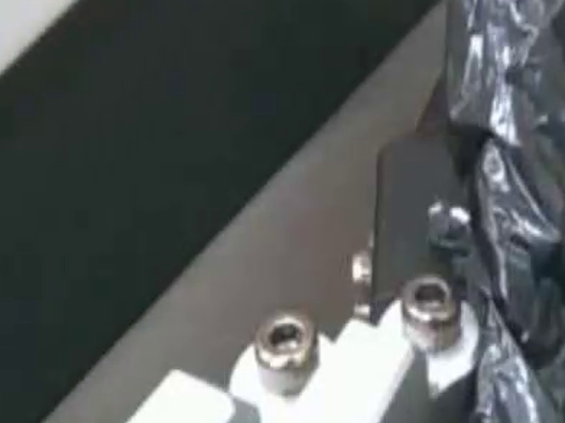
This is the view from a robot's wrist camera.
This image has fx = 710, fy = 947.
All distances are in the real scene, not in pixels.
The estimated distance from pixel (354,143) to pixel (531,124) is 27.9 cm.
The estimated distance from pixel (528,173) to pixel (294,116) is 27.6 cm.
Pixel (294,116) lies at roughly 37.0 cm from the camera.
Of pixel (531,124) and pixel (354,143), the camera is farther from pixel (354,143).
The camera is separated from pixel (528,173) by 9.8 cm.
